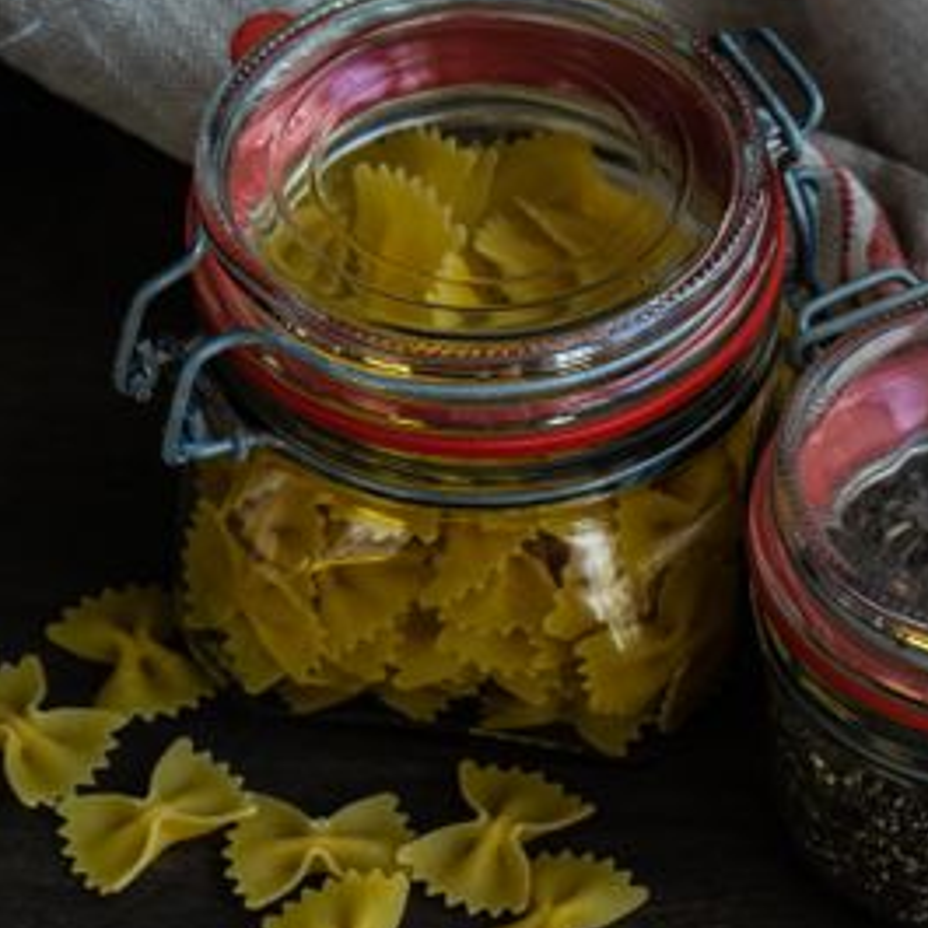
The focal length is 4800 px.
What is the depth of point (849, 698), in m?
0.828
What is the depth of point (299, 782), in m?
0.893
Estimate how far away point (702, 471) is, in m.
0.868
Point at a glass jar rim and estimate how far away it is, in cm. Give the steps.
Pixel: (534, 358)
Opposite edges: (197, 176), (779, 281)
Span in the image = √((779 - 197)² + (281 - 176)²) = 591 px
Real span ≈ 10.4 cm
Depth = focal length · real span / span in the image = 4800 · 10.4 / 591 = 84.5 cm
